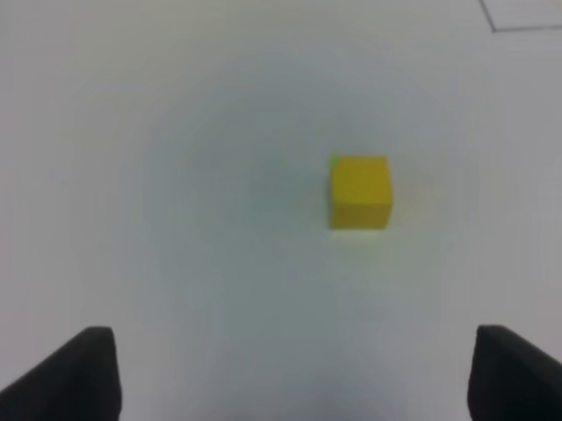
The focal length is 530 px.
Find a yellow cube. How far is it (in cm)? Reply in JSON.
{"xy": [360, 192], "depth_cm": 35.4}
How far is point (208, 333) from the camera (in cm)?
35.1
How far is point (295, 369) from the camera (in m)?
0.338
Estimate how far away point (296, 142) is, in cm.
43.5
